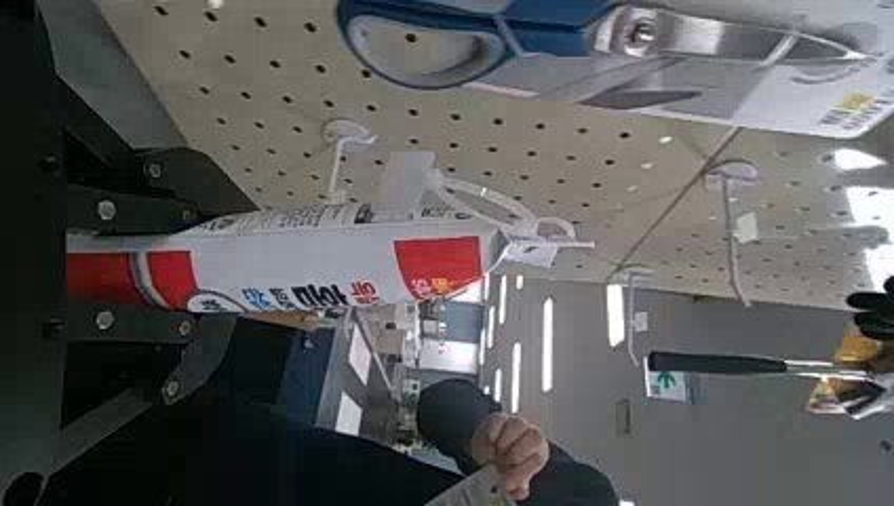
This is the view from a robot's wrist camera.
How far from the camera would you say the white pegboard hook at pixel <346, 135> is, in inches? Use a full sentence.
The white pegboard hook at pixel <346, 135> has a depth from the camera of 13.1 inches.
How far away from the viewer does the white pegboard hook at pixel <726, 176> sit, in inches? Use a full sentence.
The white pegboard hook at pixel <726, 176> has a depth from the camera of 13.1 inches.
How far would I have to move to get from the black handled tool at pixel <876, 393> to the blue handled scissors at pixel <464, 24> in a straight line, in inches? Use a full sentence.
The Euclidean distance from the black handled tool at pixel <876, 393> to the blue handled scissors at pixel <464, 24> measures 22.6 inches.
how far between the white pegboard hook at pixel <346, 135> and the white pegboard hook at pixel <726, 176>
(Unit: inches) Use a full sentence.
From the white pegboard hook at pixel <346, 135> to the white pegboard hook at pixel <726, 176> it is 11.0 inches.
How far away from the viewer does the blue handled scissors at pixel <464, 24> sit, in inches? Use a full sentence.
The blue handled scissors at pixel <464, 24> lies at roughly 5.7 inches from the camera.
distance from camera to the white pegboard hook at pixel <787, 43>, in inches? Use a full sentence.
Seen from the camera, the white pegboard hook at pixel <787, 43> lies at a depth of 5.8 inches.
